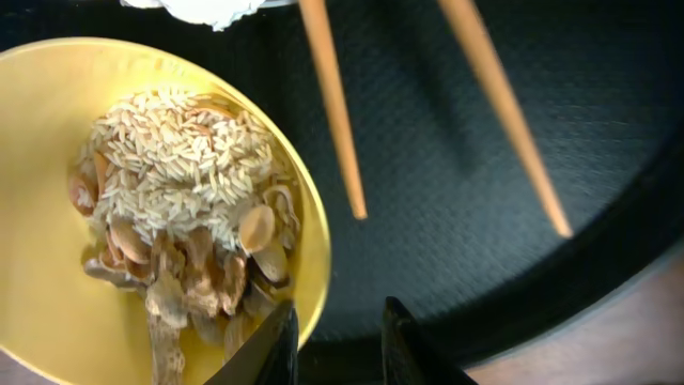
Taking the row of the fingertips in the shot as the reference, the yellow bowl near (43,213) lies above it.
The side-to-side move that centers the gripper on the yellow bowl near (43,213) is 117 mm left.
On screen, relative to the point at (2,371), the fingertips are higher.
